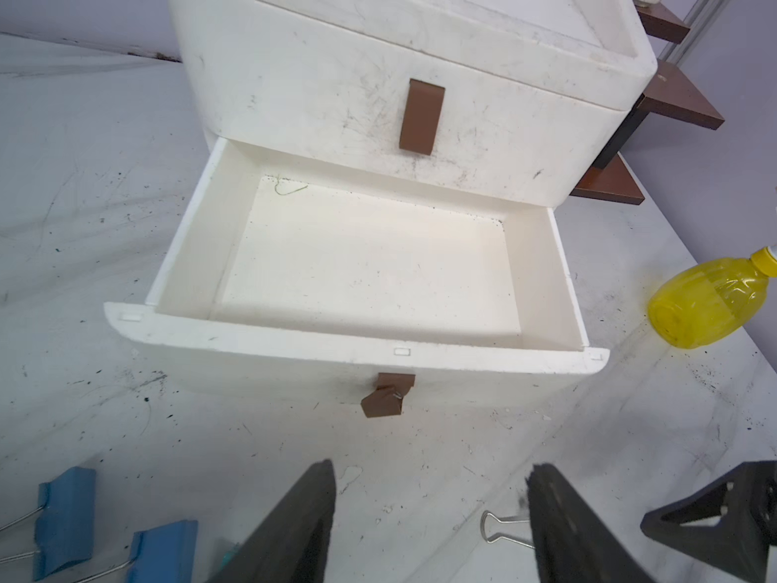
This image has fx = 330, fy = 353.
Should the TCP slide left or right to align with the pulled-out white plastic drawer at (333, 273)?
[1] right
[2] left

2

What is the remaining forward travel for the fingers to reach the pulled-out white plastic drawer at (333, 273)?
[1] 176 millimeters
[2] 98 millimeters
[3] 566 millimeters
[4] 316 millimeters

1

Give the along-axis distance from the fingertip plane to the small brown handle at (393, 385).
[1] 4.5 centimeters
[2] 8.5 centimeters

2

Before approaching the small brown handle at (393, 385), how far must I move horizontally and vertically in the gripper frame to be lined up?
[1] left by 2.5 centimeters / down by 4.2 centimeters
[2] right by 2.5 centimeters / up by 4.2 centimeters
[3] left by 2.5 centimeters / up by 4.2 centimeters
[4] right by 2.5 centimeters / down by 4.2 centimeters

1

